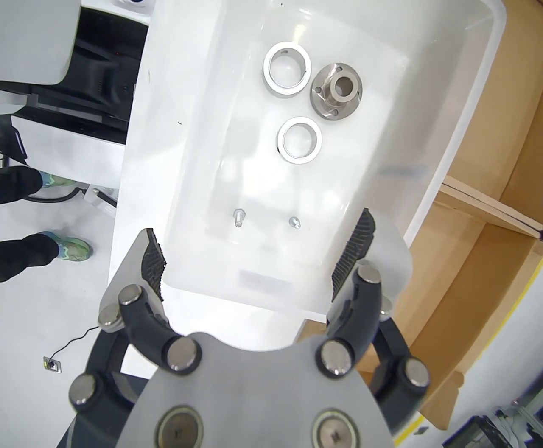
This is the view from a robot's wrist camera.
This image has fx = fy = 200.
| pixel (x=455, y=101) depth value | 147 mm. |
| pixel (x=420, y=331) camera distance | 320 mm. |
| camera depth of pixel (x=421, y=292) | 297 mm. |
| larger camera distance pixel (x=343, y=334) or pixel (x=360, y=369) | Pixel (x=360, y=369). |
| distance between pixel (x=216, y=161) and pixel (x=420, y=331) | 423 mm. |
